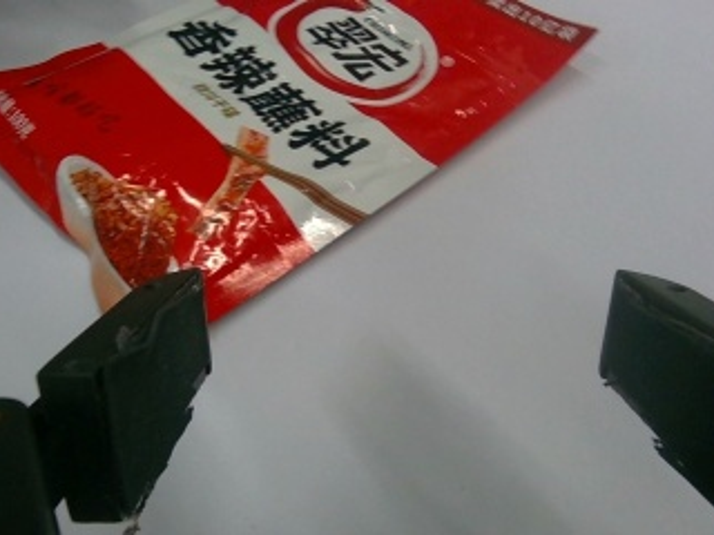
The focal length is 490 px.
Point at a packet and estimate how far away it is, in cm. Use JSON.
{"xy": [208, 139], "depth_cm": 17.5}
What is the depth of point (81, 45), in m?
0.23
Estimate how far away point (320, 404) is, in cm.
14.4
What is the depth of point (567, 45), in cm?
21.3
